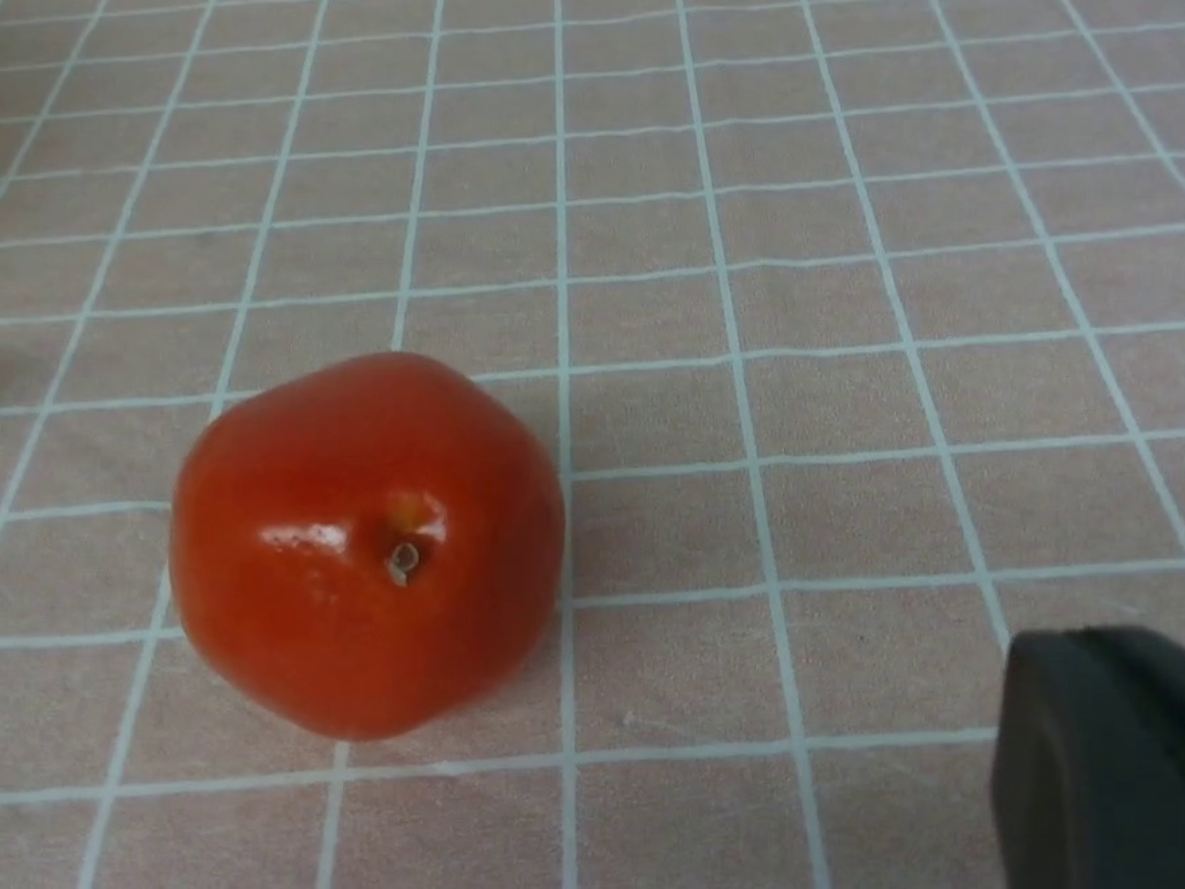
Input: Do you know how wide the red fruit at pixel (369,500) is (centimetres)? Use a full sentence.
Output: The red fruit at pixel (369,500) has a width of 7.8 centimetres.
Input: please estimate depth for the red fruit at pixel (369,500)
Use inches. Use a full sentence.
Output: In camera coordinates, the red fruit at pixel (369,500) has a depth of 8.8 inches.
